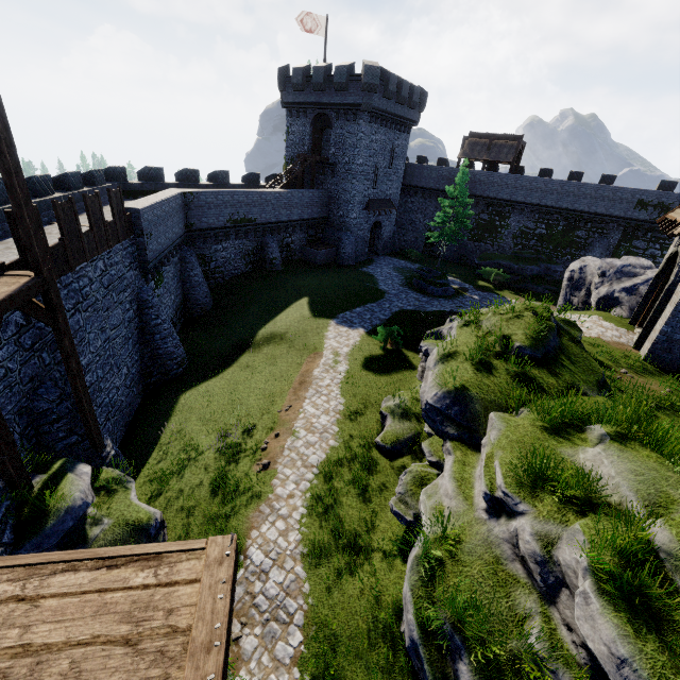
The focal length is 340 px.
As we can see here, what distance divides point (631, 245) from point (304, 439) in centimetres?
3883

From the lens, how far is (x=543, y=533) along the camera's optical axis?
18.4 ft

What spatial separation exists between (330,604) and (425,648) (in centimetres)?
340

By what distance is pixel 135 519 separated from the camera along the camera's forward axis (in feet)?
31.4

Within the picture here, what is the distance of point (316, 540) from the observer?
379 inches

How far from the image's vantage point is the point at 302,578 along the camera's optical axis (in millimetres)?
8758

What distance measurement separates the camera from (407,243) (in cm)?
4716

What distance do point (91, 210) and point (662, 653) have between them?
17.7 meters

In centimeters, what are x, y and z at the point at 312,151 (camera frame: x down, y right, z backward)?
(-1966, -282, -3544)

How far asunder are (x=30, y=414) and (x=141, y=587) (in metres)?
9.29

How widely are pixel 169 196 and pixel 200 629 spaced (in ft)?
73.4

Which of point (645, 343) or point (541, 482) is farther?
point (645, 343)

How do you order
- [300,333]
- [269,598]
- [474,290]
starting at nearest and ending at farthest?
[269,598]
[300,333]
[474,290]

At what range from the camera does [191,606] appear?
130 inches

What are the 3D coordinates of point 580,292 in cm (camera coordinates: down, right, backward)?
(-284, 1445, -2042)

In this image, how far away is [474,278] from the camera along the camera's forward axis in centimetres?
3550

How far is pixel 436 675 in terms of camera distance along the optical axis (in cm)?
543

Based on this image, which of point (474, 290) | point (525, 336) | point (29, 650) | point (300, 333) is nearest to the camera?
point (29, 650)

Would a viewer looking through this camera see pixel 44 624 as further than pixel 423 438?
No

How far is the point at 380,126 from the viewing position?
33.2m

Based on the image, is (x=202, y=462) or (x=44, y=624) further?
(x=202, y=462)

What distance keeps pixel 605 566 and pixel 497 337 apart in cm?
709

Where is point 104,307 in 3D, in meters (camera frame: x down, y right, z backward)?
(-1.32, -9.57, -13.83)
